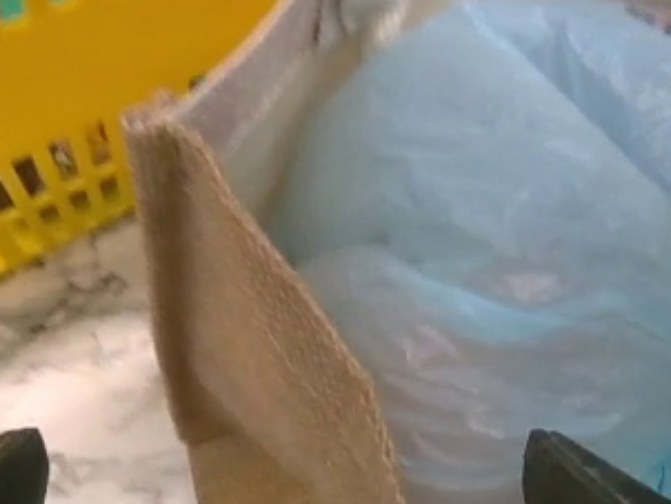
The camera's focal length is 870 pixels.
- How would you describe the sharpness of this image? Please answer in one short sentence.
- The image is somewhat soft and blurry, with little fine detail.
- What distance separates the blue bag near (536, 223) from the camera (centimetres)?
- Roughly 19.6 centimetres.
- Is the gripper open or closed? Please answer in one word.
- Open
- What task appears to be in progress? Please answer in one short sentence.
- The gripper appears to be reaching toward a tan fabric-like bag with translucent blue plastic inside it, possibly to handle the bag or its contents.
